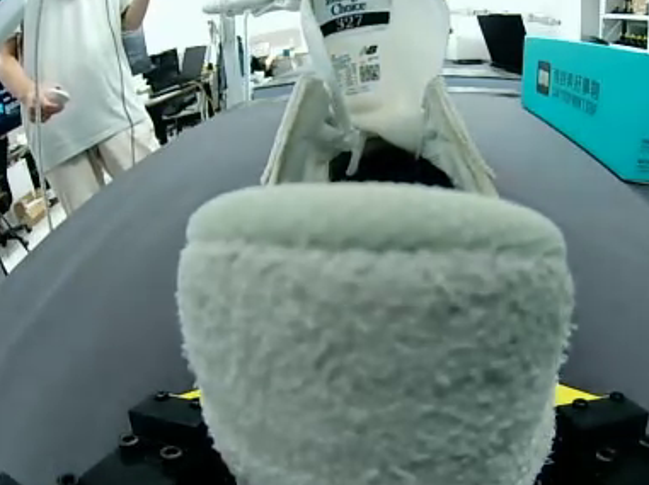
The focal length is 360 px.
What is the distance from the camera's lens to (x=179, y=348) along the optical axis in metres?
0.176

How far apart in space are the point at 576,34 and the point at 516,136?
439.2cm

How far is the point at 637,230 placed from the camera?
200mm

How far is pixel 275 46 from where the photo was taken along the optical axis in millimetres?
3727

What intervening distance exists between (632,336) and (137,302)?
0.296 m

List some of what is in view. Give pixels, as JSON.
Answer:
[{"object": "tongue", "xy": [368, 31]}]

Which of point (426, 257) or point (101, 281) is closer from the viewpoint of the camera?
point (426, 257)

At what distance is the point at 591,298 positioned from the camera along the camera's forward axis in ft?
0.515

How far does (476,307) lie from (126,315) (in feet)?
0.732

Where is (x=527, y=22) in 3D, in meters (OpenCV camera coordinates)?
(2.046, -2.414, 2.858)

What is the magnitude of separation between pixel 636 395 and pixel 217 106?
98.99 inches

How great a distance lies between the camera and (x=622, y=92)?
248mm

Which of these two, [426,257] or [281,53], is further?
[281,53]

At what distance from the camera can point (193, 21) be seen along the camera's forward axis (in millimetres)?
3327

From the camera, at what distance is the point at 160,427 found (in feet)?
0.221

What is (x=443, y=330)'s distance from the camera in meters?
0.043

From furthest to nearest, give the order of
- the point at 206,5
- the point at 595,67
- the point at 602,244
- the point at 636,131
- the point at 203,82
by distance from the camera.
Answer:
the point at 203,82, the point at 206,5, the point at 595,67, the point at 636,131, the point at 602,244

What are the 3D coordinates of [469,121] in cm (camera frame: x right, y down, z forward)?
(21.0, -18.3, 48.0)
